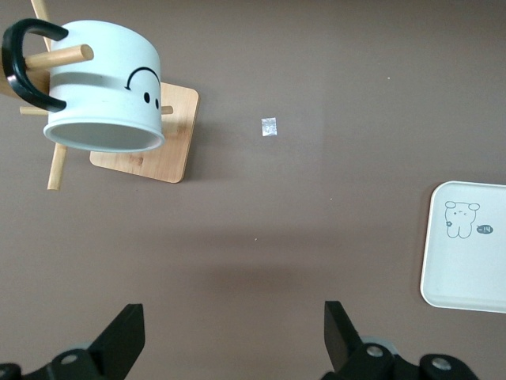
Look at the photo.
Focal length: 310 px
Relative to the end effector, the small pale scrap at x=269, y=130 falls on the right.
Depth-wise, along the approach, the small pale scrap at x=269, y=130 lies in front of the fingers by 14.5 in.
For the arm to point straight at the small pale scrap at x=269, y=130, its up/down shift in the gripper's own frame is 5.4 in up.
